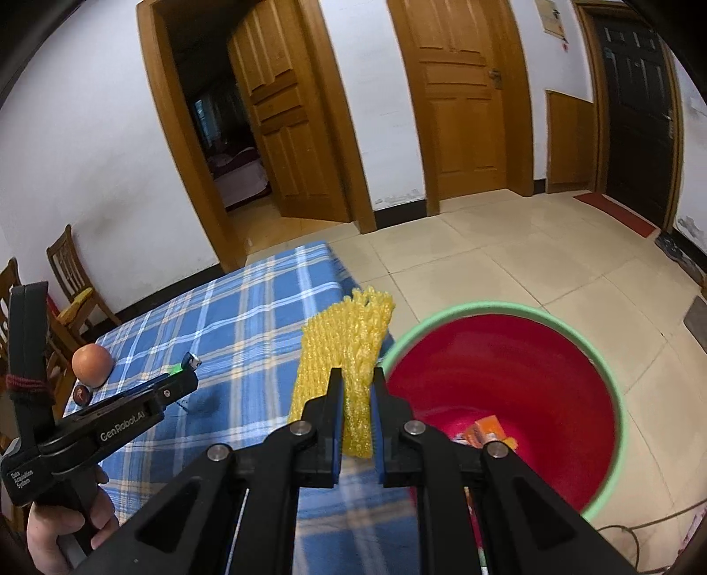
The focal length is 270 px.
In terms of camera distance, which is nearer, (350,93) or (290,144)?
(350,93)

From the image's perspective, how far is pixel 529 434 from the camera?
0.305 metres

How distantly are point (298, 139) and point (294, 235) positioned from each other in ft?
2.267

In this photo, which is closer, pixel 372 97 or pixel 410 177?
pixel 372 97

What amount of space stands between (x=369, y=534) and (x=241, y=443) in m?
0.120

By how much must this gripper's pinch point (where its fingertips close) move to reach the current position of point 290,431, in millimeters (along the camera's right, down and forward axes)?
(-20, 1, -55)

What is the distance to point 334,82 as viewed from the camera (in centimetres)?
102.3

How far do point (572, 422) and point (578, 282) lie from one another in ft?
3.561

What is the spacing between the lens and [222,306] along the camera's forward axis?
332 millimetres

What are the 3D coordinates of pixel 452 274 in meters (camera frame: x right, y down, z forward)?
(0.443, -0.149, 1.163)

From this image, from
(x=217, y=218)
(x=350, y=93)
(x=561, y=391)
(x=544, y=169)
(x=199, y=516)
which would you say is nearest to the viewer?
(x=199, y=516)

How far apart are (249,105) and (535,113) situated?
2123 millimetres

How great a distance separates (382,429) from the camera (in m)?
0.078

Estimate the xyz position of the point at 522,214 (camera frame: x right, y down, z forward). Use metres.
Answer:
(1.101, -0.612, 1.461)

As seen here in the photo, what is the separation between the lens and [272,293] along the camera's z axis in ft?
1.064

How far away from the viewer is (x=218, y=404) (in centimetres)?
21.6

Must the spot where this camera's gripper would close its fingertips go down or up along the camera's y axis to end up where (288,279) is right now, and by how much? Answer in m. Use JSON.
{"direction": "up", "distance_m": 0.072}

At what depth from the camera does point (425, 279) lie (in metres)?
1.176

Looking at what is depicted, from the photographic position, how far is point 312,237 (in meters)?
1.769

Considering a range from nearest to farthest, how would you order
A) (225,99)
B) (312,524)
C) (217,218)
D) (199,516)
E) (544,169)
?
(199,516)
(312,524)
(217,218)
(544,169)
(225,99)

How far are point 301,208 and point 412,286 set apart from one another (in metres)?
1.284

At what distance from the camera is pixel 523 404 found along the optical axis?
299 mm

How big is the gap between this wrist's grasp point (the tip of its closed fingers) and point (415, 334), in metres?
0.141

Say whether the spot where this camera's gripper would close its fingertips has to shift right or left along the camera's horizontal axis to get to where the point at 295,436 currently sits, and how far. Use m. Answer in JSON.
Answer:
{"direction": "left", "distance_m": 0.018}

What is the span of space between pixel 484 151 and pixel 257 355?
209.7cm

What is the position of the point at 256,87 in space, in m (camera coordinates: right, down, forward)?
(-0.705, -1.583, 1.384)

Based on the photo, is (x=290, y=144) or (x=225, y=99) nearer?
(x=290, y=144)
